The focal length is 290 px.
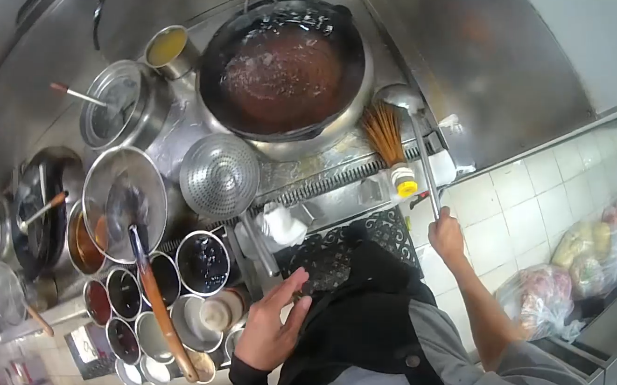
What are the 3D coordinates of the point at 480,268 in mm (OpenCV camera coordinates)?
(1008, 443, 1433)

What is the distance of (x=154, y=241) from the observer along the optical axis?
2.063ft

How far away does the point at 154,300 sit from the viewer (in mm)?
606

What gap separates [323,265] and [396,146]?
3.111 feet

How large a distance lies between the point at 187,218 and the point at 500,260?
167.3cm

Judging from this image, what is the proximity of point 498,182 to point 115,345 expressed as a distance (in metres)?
2.03

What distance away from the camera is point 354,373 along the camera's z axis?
0.26m

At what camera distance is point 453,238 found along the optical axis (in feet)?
1.94

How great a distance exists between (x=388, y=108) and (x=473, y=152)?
27.9 centimetres

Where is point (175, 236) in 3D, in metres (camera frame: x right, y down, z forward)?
(-0.357, 0.111, 0.700)

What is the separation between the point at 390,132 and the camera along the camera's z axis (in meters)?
0.74

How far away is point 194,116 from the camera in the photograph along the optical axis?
0.90m

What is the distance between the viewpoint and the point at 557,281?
1117 millimetres

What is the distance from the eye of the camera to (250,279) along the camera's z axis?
0.75m

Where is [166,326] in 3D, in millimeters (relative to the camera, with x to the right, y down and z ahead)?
(-357, 318, 587)

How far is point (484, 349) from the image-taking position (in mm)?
383

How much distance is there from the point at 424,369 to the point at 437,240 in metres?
0.44

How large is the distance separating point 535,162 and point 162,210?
1.99 m
